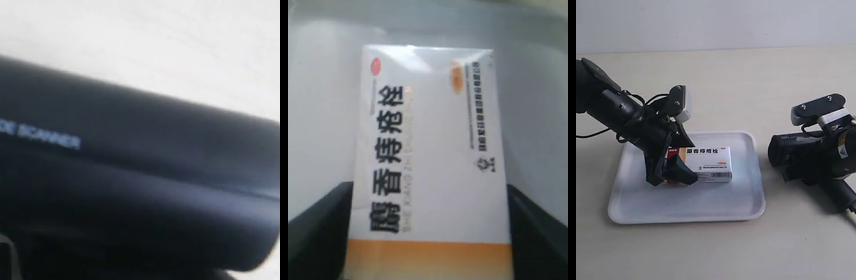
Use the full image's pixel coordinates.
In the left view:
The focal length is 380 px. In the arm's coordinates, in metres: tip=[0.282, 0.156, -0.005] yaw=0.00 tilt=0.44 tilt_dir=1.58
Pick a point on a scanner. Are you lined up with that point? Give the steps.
Scanner: at (77, 150)
Where the gripper would land: (96, 271)
Offset right in the picture ≈ -0.006 m
Offset up in the picture ≈ 0.034 m
Picture right, in the arm's axes = (cos(yaw), sin(yaw)) = (cos(0.00), sin(0.00)) = (1.000, 0.000)
Picture up, in the arm's axes = (-sin(yaw), cos(yaw)) = (0.000, 1.000)
Move = offset right · picture right + offset up · picture up = -0.006 · (1.000, 0.000) + 0.034 · (0.000, 1.000) = (-0.006, 0.034) m
Goal = tip + move = (0.282, 0.156) + (-0.006, 0.034) = (0.276, 0.190) m
Length of the move = √((-0.006)² + 0.034²) = 0.035 m
Lined up (within 0.02 m)? 0.035 ≥ 0.02, so no
